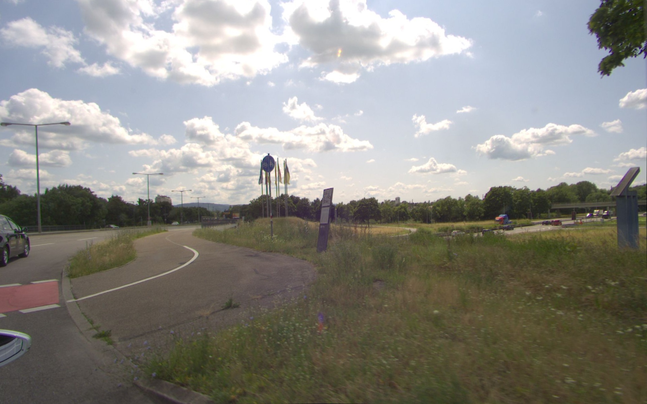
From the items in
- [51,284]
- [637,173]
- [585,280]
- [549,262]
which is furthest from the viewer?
[637,173]

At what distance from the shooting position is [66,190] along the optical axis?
72.5m

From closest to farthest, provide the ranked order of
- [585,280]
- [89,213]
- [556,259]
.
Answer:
[585,280]
[556,259]
[89,213]

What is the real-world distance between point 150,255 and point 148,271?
3374 mm

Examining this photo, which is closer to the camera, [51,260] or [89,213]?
[51,260]

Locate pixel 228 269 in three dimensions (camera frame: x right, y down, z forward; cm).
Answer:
(-236, 147, 823)

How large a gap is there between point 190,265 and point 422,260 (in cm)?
614

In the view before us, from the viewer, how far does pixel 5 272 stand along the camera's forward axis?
355 inches

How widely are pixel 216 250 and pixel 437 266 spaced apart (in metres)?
8.09

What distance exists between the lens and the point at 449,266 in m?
7.07

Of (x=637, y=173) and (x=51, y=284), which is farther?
(x=637, y=173)

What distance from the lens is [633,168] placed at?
5774 centimetres

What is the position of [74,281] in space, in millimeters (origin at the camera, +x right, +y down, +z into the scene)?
(-5848, 1661, 7750)

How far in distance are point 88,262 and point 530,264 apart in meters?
10.9

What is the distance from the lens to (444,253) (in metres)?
7.59

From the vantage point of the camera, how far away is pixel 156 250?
1295cm

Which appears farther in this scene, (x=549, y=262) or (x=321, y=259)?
(x=321, y=259)

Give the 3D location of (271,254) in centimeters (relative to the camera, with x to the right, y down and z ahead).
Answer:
(-170, 142, 1063)

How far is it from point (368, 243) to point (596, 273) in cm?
615

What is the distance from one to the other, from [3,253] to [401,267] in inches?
460

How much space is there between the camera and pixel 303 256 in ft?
30.9

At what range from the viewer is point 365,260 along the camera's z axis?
7.89 m

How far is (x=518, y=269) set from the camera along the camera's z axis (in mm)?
5577
